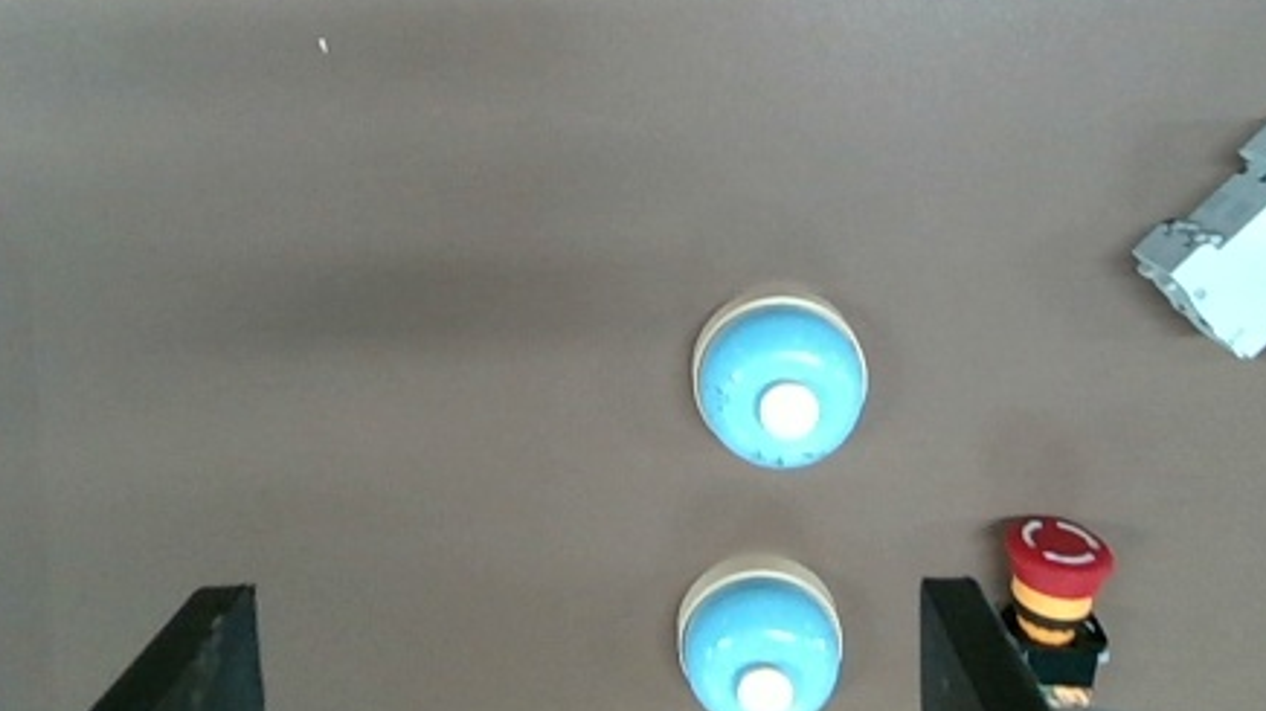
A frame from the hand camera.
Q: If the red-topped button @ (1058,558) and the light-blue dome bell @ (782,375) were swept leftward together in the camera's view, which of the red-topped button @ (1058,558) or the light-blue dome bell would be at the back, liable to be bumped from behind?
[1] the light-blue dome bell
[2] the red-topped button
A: [2]
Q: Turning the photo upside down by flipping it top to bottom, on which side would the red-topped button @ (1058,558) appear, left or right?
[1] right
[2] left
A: [1]
